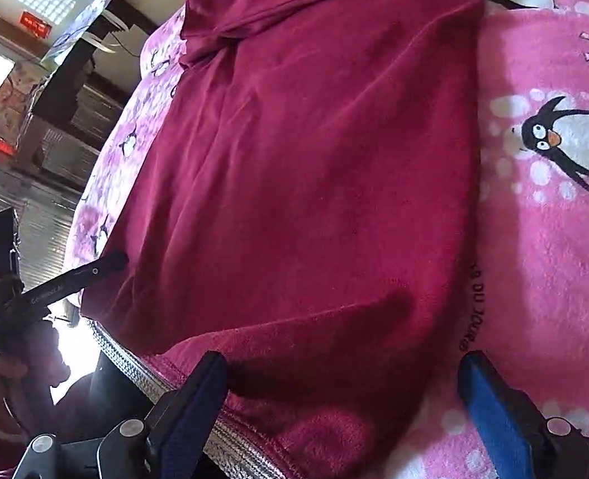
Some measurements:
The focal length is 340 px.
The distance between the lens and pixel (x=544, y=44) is 12.8 cm.
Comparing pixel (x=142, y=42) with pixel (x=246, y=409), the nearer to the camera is pixel (x=246, y=409).
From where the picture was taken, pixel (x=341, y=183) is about 17.1 cm away.
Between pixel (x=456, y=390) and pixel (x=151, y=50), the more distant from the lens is pixel (x=151, y=50).
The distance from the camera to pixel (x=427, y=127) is 14.3 cm.
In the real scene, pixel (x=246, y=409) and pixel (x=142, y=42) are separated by 221.2 cm, point to point.
